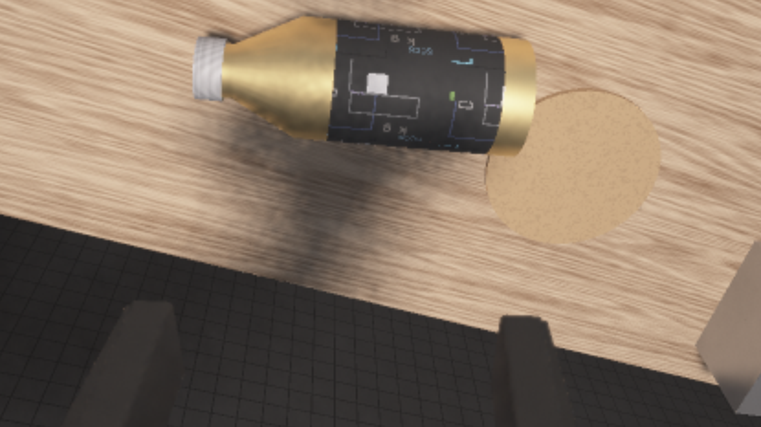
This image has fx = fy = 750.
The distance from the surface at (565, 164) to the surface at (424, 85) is 12.7 centimetres.
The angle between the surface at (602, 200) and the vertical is 90°.
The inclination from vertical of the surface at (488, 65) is 37°.
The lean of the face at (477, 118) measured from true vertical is 89°.
